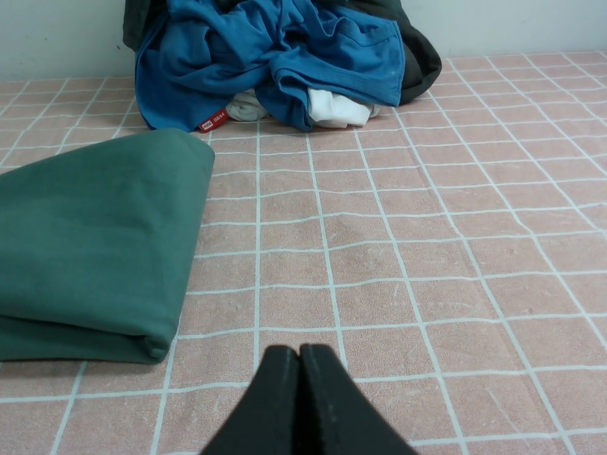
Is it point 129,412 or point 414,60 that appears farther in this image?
point 414,60

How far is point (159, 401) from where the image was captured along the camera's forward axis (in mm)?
296

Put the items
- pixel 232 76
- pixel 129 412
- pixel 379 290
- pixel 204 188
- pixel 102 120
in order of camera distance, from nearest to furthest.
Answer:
pixel 129 412 < pixel 379 290 < pixel 204 188 < pixel 232 76 < pixel 102 120

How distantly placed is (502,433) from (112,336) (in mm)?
211

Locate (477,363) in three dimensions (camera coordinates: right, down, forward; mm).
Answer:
(94, 74, 315)

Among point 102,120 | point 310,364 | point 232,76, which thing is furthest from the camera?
point 102,120

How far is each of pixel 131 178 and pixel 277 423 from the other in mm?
334

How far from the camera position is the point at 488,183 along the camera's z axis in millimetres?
475

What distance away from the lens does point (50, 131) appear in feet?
1.932

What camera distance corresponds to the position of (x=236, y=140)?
558 millimetres

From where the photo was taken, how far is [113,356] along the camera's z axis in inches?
12.50

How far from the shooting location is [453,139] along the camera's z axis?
54.3 cm

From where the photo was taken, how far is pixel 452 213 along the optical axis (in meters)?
0.440

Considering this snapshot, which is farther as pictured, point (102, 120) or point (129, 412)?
point (102, 120)

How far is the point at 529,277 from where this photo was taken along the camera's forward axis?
0.375 metres

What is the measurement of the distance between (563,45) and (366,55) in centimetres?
32.8

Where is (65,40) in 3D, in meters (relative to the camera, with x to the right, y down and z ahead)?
(-0.298, -0.235, 0.714)

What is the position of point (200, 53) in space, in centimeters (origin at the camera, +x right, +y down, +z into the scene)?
(-9.6, -16.2, 53.4)

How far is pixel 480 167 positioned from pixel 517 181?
1.35 inches

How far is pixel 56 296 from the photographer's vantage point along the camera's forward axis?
0.998 ft

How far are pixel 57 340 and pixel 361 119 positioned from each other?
0.364m

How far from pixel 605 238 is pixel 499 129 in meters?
0.182

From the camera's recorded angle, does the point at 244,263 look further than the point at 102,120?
No
